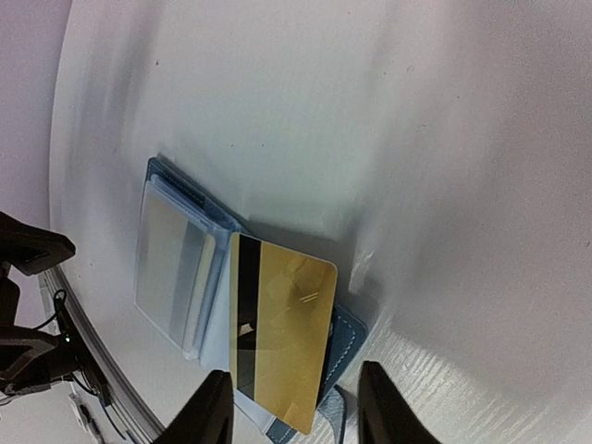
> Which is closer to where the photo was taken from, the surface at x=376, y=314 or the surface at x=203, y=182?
the surface at x=376, y=314
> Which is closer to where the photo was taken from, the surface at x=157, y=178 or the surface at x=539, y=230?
the surface at x=539, y=230
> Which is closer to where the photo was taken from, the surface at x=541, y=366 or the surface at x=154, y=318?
the surface at x=541, y=366
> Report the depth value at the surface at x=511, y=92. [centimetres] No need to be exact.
~7 centimeters
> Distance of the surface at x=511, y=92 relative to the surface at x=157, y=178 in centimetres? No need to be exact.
~17 centimeters
